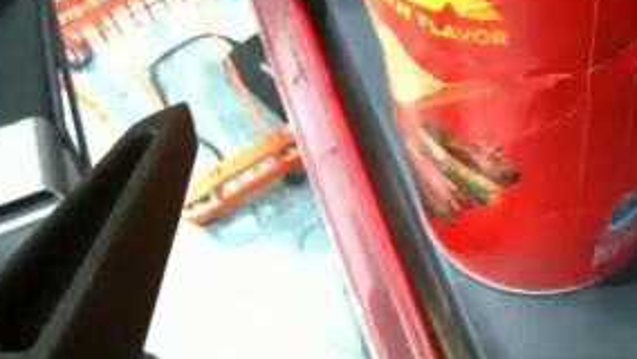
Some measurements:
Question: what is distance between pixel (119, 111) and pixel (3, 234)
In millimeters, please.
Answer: 1165

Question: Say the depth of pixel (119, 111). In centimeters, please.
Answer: 153.4

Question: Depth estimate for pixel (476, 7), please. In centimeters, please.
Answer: 10.7

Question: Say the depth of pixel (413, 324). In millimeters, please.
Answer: 197

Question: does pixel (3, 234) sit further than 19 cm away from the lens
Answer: yes

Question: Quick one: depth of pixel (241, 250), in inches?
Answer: 52.6

